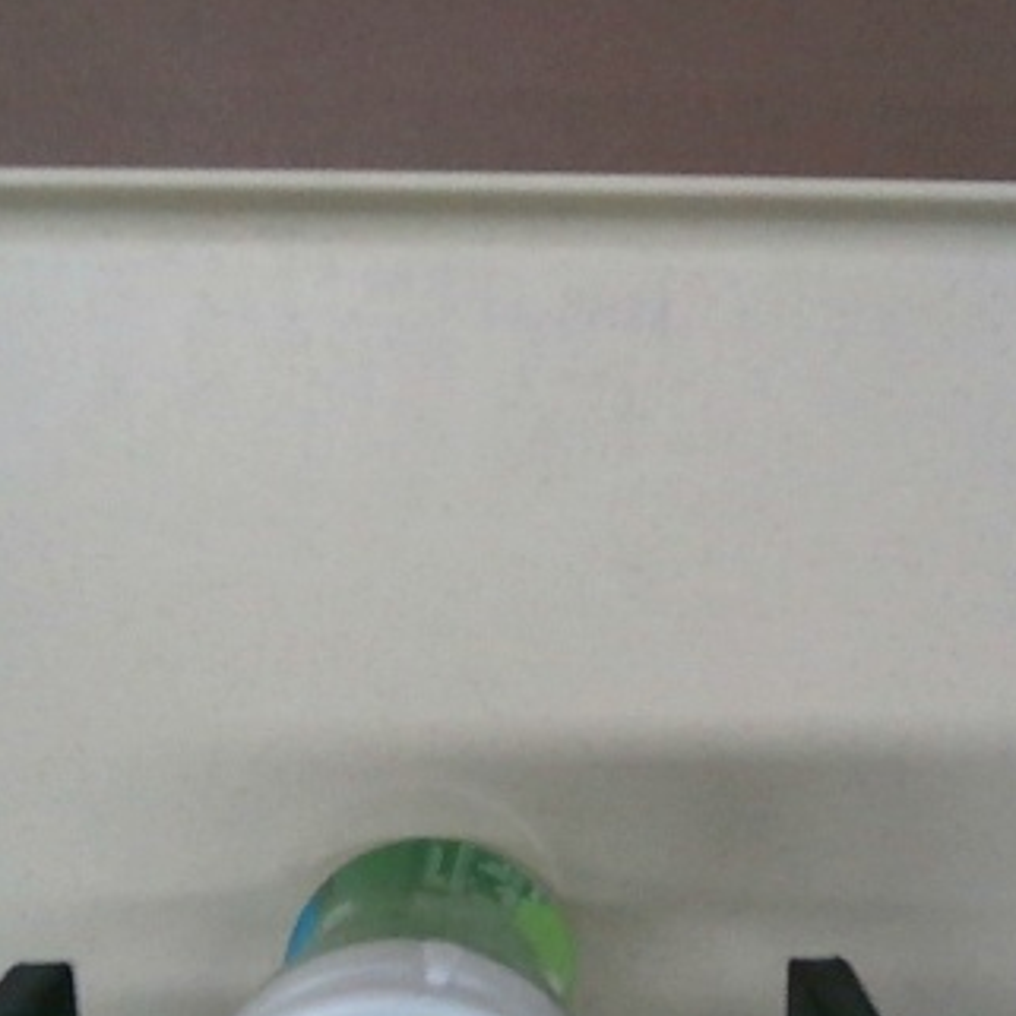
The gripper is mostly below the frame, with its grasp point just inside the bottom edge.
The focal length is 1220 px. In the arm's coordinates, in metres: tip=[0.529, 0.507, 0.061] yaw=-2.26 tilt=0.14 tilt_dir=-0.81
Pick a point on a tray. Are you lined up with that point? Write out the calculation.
Tray: pixel (960, 590)
Going straight down, the gripper lands at: (438, 971)
Gap right in the picture ~ 0.095 m
Gap up in the picture ~ 0.046 m
Picture right, in the arm's axes = (cos(yaw), sin(yaw)) = (cos(-2.26), sin(-2.26)) = (-0.636, -0.772)
Picture up, in the arm's axes = (-sin(yaw), cos(yaw)) = (0.772, -0.636)
Move = gap right * picture right + gap up * picture up = 0.095 * (-0.636, -0.772) + 0.046 * (0.772, -0.636) = (-0.025, -0.103) m
Goal = tip + move = (0.529, 0.507) + (-0.025, -0.103) = (0.504, 0.404) m
Length of the move = sqrt((-0.025)**2 + (-0.103)**2) = 0.106 m
Lined up (within 0.02 m)? 0.106 >= 0.02, so no
